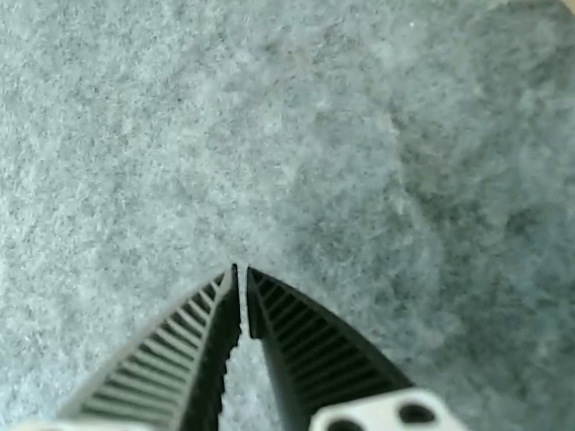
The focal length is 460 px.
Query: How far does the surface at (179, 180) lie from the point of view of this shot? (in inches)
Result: 6.4
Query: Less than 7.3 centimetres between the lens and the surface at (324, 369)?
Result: No
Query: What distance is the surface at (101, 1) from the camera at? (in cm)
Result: 18.8
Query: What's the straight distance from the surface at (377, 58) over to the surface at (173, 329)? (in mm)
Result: 101
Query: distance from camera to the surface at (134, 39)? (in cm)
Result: 18.1
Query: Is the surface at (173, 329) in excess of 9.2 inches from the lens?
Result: No
